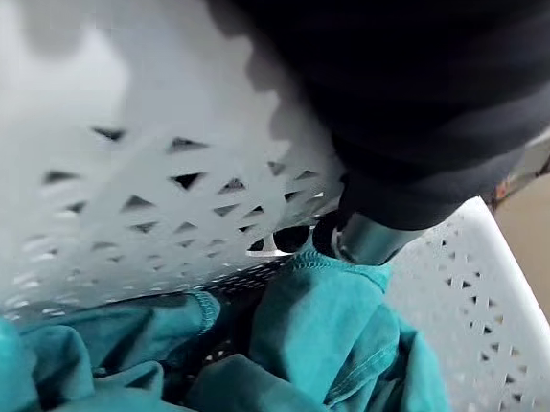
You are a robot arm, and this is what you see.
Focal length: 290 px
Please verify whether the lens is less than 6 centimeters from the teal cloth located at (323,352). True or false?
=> false
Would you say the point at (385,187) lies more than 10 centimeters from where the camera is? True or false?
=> false
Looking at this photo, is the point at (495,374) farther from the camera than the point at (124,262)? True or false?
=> true
